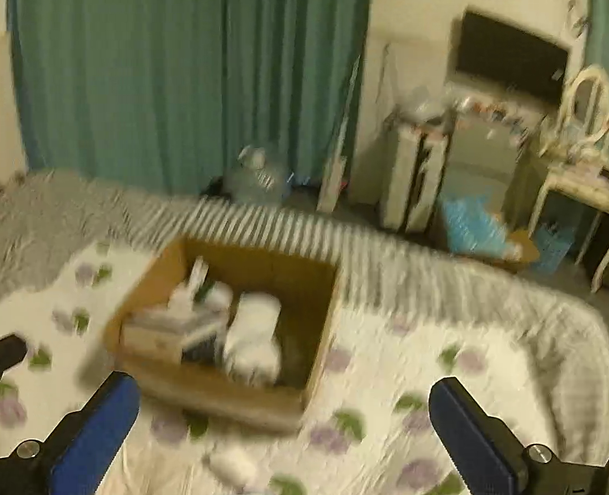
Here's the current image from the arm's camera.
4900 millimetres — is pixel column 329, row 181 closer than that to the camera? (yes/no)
Yes
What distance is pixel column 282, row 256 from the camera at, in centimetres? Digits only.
43.1
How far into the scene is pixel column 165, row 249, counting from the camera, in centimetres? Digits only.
41.0
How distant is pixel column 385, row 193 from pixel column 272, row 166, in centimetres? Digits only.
65.4
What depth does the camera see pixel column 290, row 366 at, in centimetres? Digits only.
39.3
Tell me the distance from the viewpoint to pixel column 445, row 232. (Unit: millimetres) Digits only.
1534
